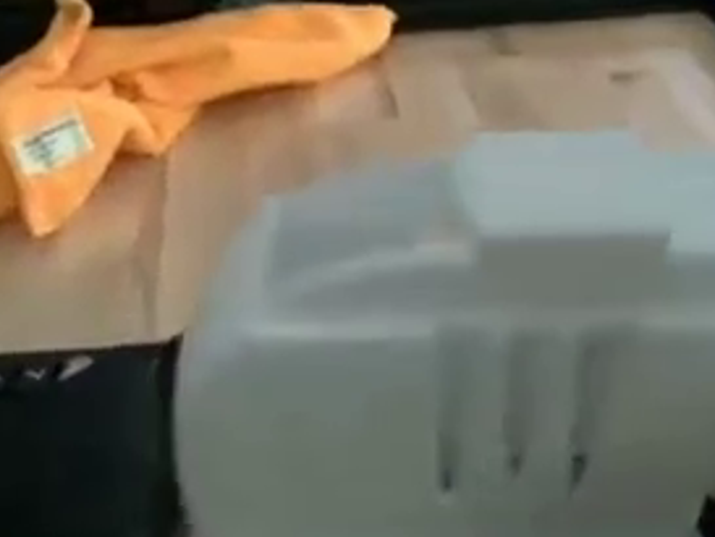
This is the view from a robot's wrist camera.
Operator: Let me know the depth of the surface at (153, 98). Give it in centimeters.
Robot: Somewhere near 46.8 centimeters.
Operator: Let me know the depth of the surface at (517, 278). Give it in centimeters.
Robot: Somewhere near 7.3 centimeters.
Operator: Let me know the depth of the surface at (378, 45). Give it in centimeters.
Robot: Somewhere near 52.9 centimeters.
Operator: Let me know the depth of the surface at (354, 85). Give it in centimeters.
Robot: Somewhere near 51.4 centimeters.
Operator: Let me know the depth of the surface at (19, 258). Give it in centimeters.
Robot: Somewhere near 39.4 centimeters.
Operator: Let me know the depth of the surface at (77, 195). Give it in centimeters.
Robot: Somewhere near 40.5 centimeters.
